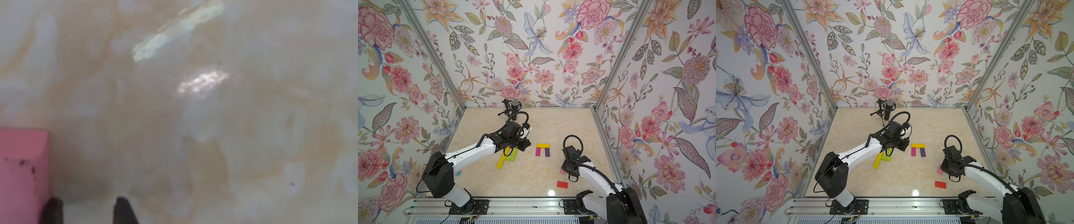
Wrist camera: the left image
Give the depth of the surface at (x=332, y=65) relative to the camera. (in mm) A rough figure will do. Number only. 112
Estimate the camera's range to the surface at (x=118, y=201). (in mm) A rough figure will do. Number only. 95
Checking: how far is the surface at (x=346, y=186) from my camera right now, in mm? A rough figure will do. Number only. 130
